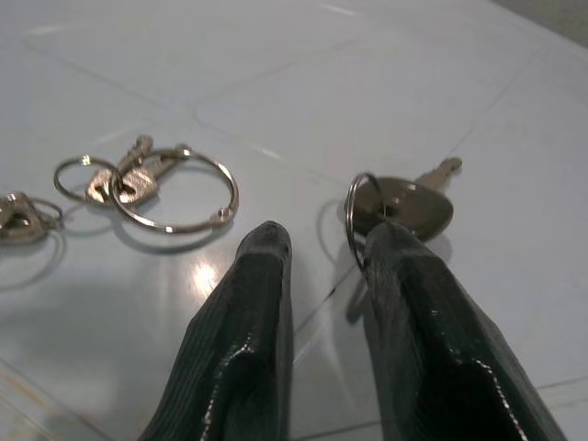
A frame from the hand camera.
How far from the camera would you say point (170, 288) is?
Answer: I'd estimate 10.5 cm.
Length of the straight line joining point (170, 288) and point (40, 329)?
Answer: It comes to 3.2 cm.
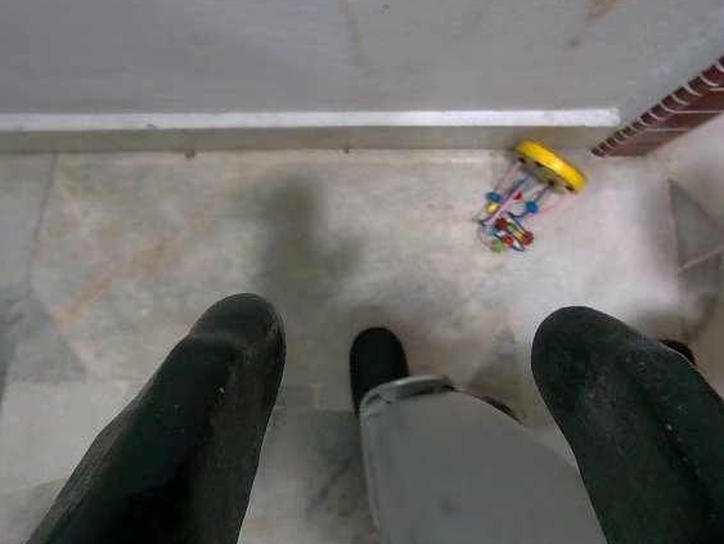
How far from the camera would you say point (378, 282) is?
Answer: I'd estimate 65.6 cm.
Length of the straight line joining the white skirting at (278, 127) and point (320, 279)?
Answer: It comes to 19.0 cm.
